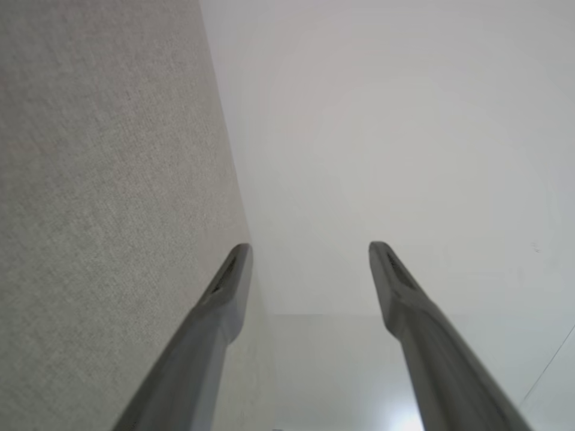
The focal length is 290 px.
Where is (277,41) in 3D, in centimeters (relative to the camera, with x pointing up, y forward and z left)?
(28.3, 47.3, 1.6)

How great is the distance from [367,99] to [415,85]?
83 millimetres

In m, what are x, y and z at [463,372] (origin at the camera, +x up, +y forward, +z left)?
(-0.033, 0.059, -0.037)

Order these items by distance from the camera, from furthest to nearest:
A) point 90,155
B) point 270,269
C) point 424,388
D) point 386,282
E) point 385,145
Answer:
point 270,269
point 385,145
point 90,155
point 386,282
point 424,388

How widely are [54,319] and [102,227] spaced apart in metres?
0.051

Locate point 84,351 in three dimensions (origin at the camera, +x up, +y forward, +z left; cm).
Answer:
(-7.2, 16.4, 10.7)

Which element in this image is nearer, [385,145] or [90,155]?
[90,155]

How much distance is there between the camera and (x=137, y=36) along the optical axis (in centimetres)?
20.7

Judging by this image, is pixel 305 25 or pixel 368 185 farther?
pixel 368 185

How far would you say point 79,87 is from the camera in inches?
6.31

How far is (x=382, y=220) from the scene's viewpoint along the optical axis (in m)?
0.639

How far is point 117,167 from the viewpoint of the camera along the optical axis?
0.186m

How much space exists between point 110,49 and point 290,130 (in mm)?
397

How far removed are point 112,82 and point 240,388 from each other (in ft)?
1.195

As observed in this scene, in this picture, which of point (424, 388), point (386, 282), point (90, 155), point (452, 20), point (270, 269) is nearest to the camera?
point (424, 388)

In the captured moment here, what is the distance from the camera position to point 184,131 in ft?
0.871

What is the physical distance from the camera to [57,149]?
14.9 centimetres

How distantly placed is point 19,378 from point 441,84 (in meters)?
0.583

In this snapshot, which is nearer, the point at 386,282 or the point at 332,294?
the point at 386,282

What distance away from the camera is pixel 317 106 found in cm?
52.4

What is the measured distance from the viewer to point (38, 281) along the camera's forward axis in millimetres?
141

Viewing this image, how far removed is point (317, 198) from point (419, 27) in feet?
1.167

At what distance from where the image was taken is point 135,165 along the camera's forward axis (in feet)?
0.662
